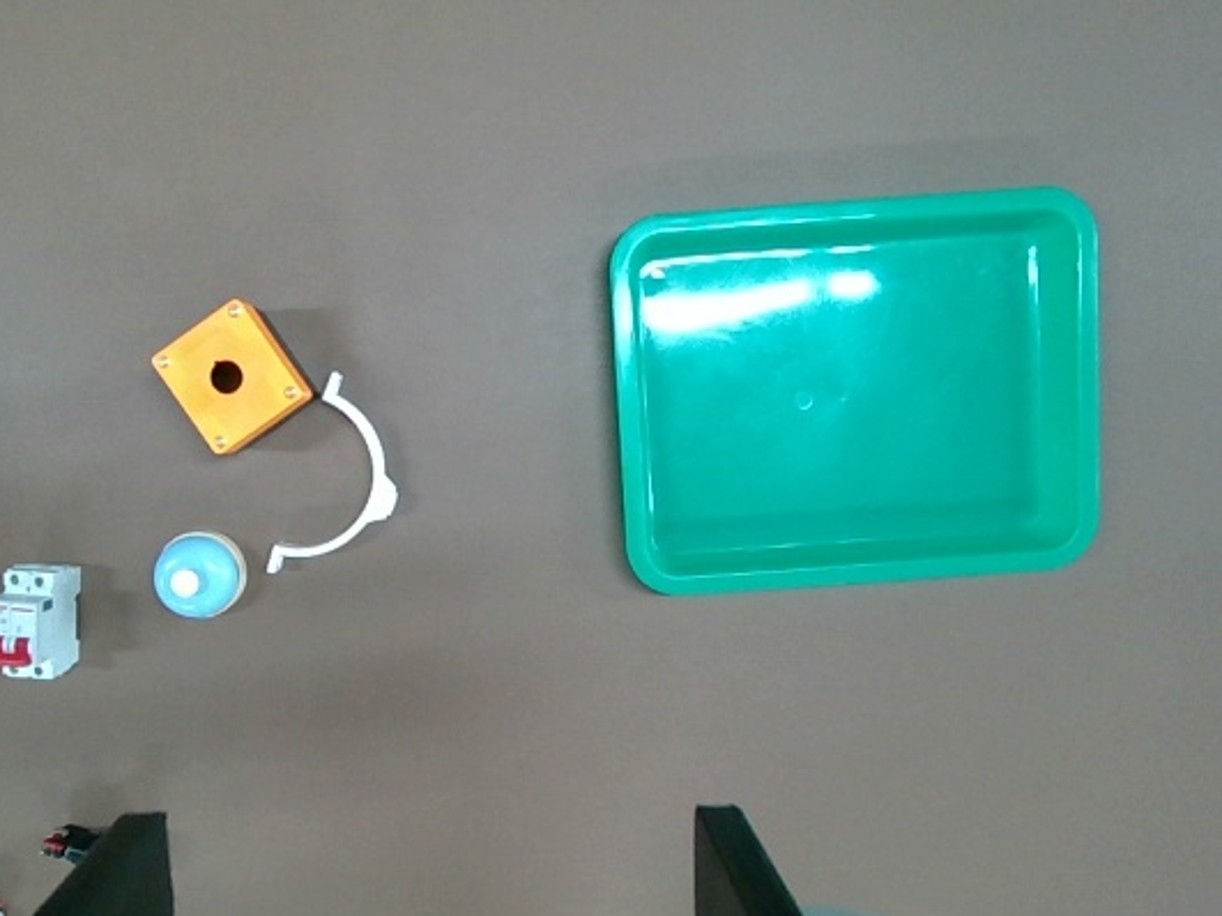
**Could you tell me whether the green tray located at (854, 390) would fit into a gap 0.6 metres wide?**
Yes.

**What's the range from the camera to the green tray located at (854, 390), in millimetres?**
641 millimetres.

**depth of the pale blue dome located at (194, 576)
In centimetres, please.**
62.1 centimetres.

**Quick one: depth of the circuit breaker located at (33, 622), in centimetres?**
60.2 centimetres.

